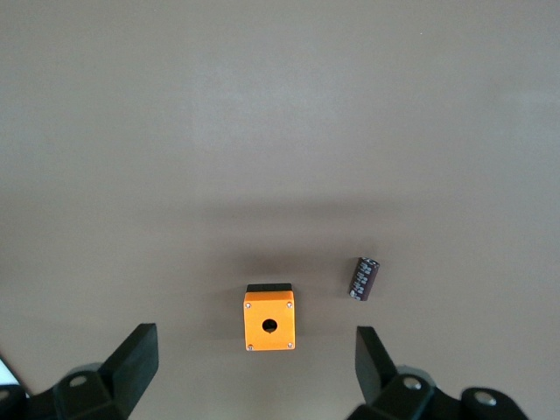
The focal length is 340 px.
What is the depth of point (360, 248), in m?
0.530
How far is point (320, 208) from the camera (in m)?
0.516
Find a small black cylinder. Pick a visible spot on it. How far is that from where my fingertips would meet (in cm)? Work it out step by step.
Where the fingertips would meet: pixel (259, 334), depth ≈ 16.4 cm
Small black cylinder: pixel (368, 267), depth ≈ 51.1 cm
Ahead = object depth - fingertip depth = 51.1 - 16.4 = 34.7 cm
Right of the fingertips ≈ 14.1 cm
Down from the fingertips ≈ 2.5 cm
Distance = √(ahead² + right² + down²) = √(34.7² + 14.1² + 2.5²) = 37.5 cm
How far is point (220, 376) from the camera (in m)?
0.567
